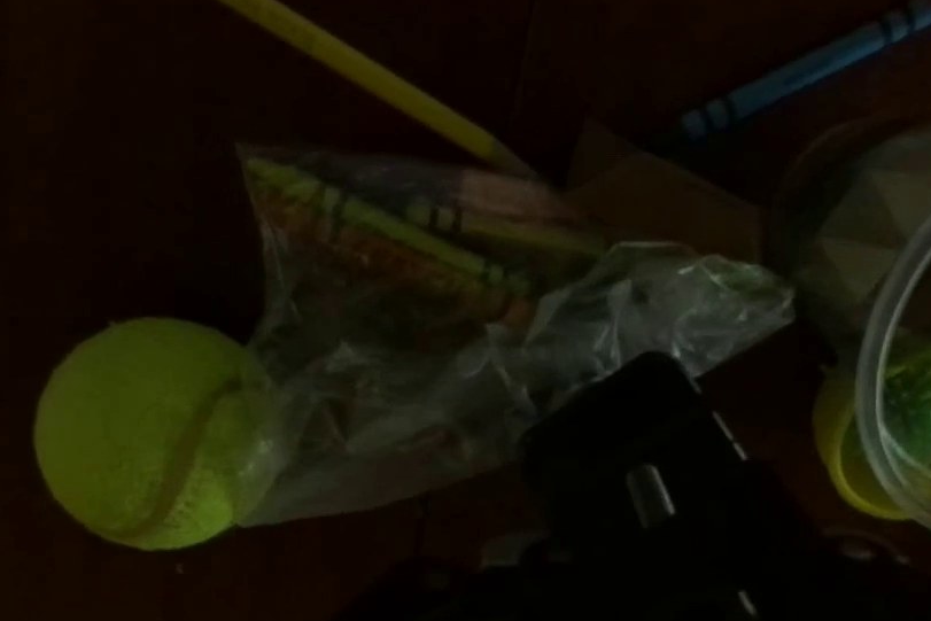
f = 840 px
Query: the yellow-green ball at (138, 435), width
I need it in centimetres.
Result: 5.7 cm
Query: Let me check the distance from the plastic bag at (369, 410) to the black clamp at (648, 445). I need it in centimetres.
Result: 7.1 cm
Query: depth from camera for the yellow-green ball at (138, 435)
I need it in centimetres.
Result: 20.9 cm
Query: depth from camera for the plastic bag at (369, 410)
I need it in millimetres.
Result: 211 mm
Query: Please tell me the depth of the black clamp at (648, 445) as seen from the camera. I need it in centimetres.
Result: 18.8 cm
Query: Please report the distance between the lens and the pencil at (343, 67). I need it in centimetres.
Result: 22.7 cm
